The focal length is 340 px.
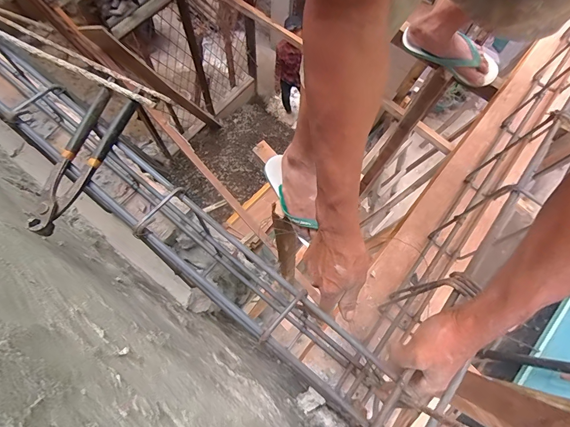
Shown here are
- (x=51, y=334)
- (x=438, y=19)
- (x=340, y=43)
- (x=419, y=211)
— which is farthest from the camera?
(x=438, y=19)

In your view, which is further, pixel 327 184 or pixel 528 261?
pixel 327 184

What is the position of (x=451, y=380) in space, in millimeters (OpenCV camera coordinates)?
(182, 183, 368)

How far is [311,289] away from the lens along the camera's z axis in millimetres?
1749

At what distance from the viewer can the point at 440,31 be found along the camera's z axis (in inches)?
32.38

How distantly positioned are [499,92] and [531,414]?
0.707 metres

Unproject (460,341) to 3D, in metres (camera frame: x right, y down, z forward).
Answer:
(0.182, 0.133, 0.348)

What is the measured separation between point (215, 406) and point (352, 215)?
0.815ft

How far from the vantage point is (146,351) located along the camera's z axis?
0.329 metres

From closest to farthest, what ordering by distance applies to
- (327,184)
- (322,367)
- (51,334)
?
1. (51,334)
2. (327,184)
3. (322,367)

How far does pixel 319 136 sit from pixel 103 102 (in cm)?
29.1

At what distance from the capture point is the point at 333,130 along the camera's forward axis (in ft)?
1.148

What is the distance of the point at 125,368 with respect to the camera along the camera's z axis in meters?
0.257

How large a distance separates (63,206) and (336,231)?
31.9cm

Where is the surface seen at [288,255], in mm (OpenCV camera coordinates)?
(13, 143, 1156)

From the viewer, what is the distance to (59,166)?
403 millimetres

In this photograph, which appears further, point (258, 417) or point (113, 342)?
point (258, 417)

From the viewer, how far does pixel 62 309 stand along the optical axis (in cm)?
26.6

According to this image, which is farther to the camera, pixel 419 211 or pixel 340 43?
pixel 419 211

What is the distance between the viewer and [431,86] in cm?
92.5

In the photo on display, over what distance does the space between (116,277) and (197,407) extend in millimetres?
296

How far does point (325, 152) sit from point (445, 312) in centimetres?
21.9

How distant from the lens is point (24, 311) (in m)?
0.217
